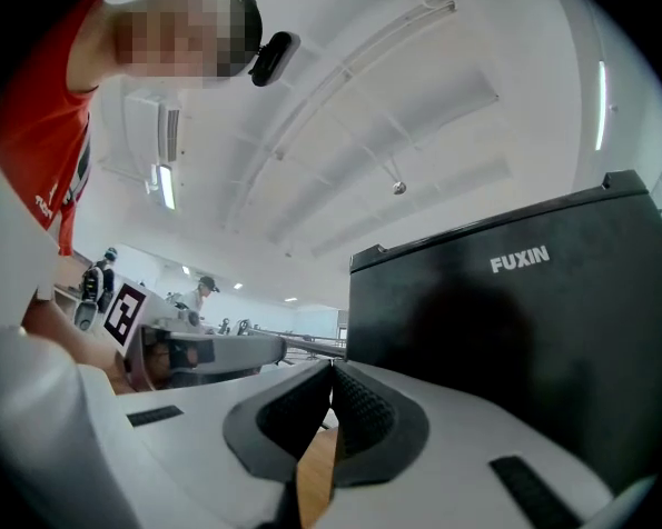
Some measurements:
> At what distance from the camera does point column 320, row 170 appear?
280.2 centimeters
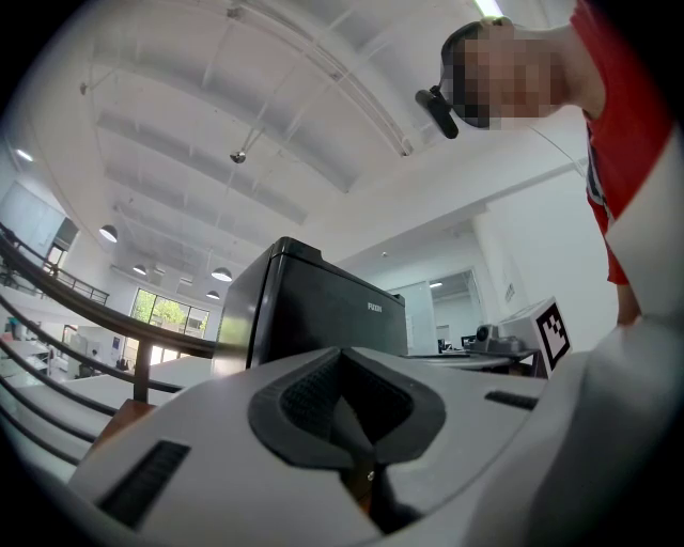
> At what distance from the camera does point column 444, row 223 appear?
146.1 centimeters
